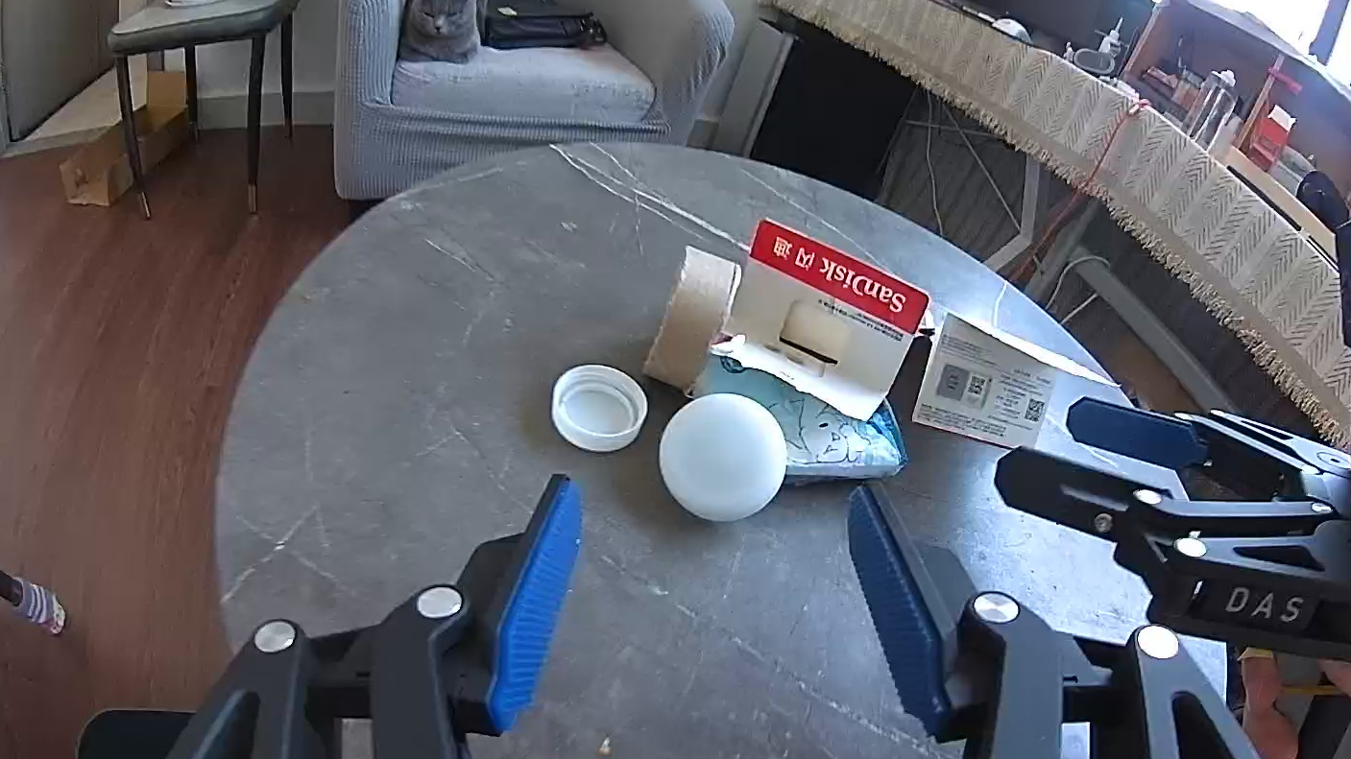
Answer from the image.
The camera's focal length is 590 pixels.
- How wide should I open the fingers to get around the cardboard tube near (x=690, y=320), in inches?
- Around 0.7 in, I'd say.
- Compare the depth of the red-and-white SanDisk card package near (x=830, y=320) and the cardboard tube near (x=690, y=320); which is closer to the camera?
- The cardboard tube, I think.
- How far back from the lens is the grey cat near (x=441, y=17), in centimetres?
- Maybe 75.5 cm.
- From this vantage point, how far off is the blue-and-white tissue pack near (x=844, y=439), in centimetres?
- Depth: 19.6 cm.
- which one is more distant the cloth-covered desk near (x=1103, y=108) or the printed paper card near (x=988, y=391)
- the cloth-covered desk
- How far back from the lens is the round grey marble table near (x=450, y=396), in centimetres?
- Close to 18.2 cm.
